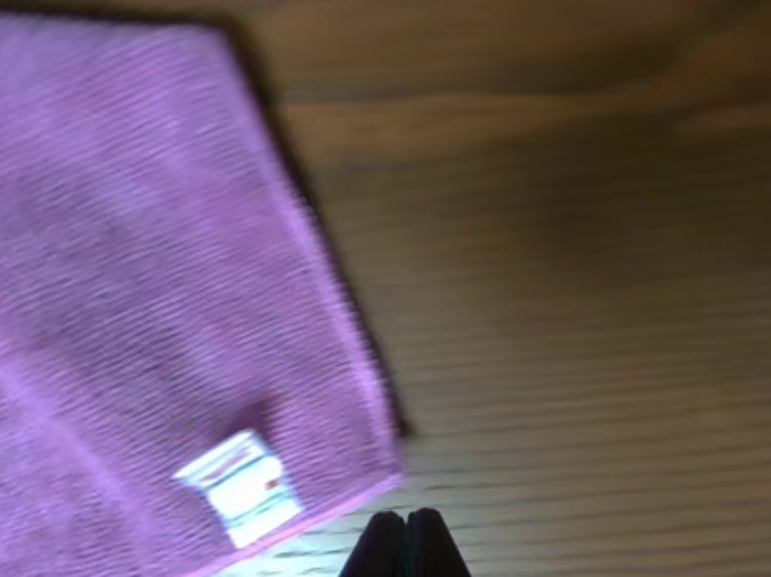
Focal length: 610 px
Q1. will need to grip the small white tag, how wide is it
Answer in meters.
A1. 0.022 m.

